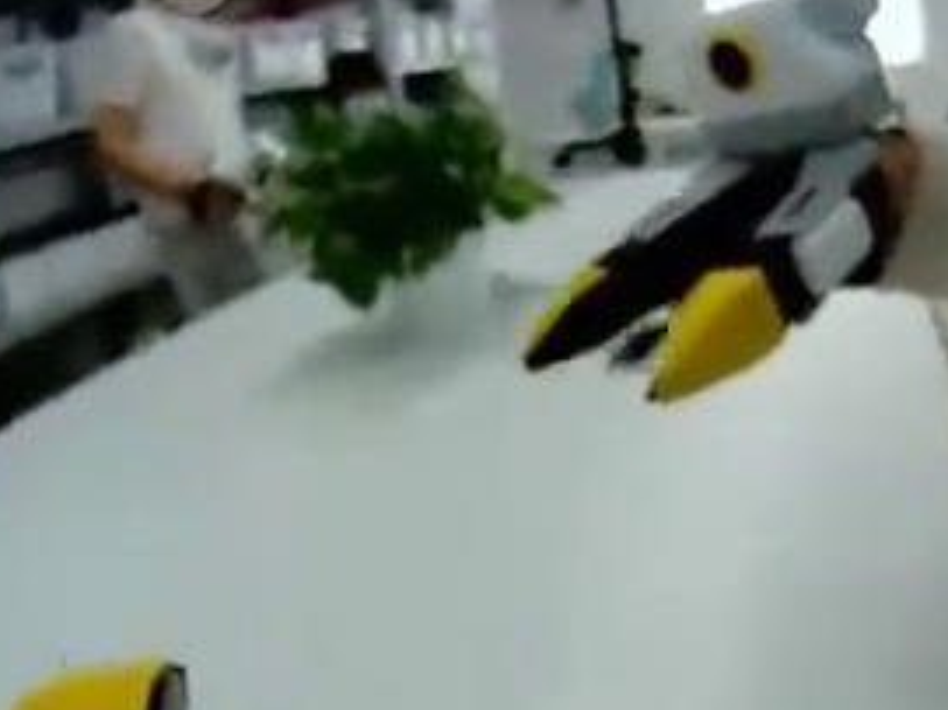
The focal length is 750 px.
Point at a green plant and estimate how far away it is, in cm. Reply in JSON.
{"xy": [372, 197], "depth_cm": 83.0}
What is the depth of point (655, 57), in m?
4.974
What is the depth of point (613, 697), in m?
0.357
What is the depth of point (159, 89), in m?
1.389
